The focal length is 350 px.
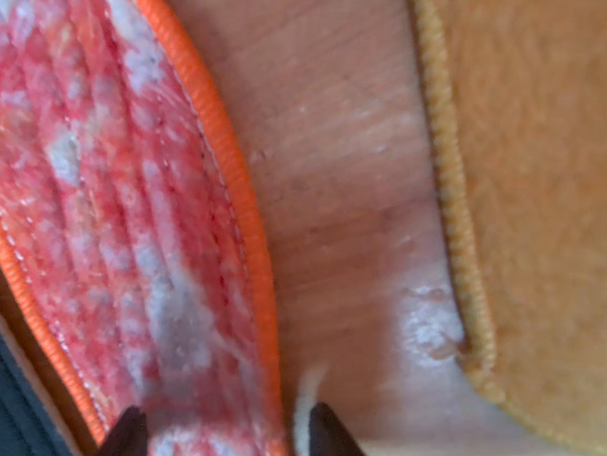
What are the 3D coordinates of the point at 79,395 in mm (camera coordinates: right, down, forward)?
(-61, 43, 86)

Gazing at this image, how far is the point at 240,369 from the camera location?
0.278 feet

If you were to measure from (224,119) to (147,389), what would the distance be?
67 mm

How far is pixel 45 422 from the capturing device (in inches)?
3.90

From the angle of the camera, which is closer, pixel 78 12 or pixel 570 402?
pixel 78 12

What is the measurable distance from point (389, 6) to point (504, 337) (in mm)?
73

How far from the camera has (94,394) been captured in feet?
0.283

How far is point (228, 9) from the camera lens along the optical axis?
7.7 centimetres

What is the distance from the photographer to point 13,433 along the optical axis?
100 millimetres

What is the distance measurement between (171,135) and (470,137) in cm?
6.2

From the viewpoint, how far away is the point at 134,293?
8.0 cm

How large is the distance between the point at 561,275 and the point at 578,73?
0.126 feet

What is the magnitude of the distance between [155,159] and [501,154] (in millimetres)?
72

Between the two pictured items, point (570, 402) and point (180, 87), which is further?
point (570, 402)

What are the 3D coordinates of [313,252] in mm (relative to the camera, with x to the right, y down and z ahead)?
(1, 5, 89)

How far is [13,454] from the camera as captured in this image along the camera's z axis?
0.103 metres

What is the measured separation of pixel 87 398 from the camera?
86 mm

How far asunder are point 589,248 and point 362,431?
6.5cm

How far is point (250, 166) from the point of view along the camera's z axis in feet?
0.277

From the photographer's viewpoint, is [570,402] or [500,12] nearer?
[500,12]

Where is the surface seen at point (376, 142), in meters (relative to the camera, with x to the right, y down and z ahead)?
(0.015, -0.018, 0.083)
